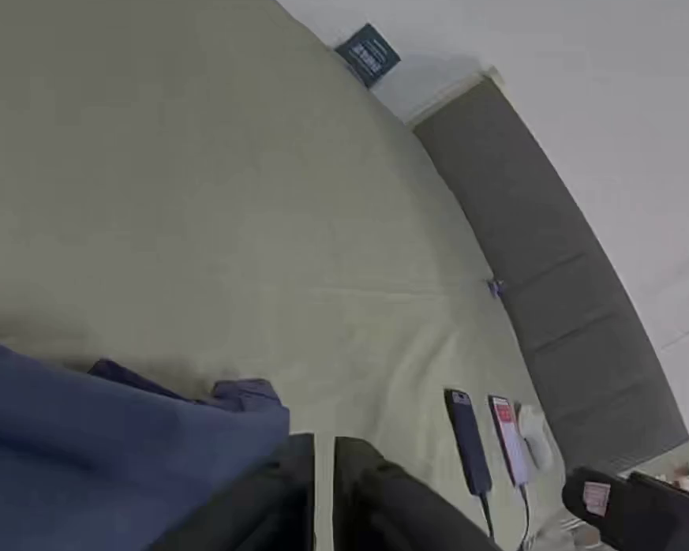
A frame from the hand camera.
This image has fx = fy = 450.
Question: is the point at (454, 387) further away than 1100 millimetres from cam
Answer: No.

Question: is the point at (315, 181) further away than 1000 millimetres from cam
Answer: No.

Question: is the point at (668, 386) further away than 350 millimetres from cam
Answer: Yes.

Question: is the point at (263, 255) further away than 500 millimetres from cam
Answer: No.

